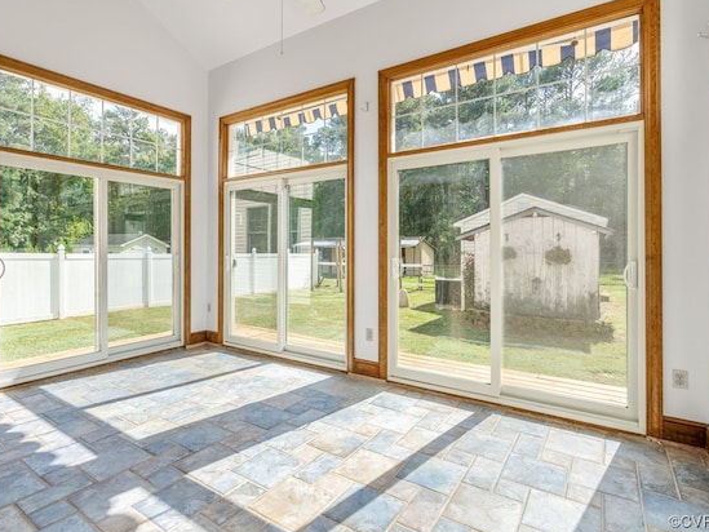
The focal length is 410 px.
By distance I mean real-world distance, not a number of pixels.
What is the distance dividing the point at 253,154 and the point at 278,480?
368 centimetres

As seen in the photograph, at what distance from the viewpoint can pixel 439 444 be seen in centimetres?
254

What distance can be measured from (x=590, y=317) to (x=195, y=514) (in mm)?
2736

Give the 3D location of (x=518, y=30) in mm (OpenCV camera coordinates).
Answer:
(1216, -1756, 3077)

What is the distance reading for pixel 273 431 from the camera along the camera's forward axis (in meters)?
2.66

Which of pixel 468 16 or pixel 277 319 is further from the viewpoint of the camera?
pixel 277 319

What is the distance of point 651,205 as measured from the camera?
2.64 m

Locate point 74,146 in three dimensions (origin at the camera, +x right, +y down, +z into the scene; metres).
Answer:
(-2.69, -1.14, 3.77)

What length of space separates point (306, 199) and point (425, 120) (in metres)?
1.48

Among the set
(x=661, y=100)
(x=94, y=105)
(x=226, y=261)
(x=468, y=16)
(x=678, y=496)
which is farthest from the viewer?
(x=226, y=261)

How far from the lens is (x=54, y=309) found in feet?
12.2

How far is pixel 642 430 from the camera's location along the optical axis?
2.71 m

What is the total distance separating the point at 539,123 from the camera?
306 cm

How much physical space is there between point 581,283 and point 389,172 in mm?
1772

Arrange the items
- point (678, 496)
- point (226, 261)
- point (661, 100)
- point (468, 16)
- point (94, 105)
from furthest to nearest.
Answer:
point (226, 261) → point (94, 105) → point (468, 16) → point (661, 100) → point (678, 496)

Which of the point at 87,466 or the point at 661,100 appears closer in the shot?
the point at 87,466

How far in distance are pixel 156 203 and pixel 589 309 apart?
171 inches

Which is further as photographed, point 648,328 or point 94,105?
point 94,105

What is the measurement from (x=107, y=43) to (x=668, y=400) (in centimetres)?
552

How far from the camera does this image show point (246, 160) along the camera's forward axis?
4.81m

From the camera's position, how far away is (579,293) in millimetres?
2979

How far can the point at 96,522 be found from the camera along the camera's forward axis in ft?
5.65

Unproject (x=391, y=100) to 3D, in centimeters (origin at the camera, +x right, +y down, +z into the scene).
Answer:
(34, -152, 373)
